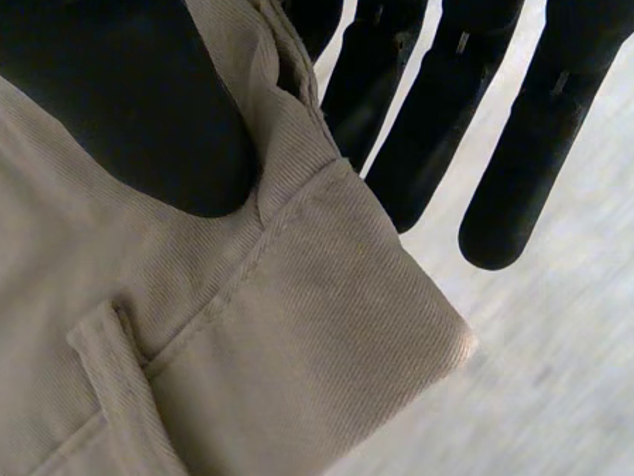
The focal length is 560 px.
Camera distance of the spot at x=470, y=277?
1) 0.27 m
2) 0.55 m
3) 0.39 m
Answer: 2
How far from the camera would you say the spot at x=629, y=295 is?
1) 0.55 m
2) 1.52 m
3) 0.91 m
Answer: 1
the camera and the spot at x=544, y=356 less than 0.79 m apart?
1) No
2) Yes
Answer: 2
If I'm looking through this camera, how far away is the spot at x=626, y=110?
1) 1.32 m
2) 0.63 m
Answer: 2
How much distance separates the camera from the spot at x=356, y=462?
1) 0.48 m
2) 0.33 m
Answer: 1
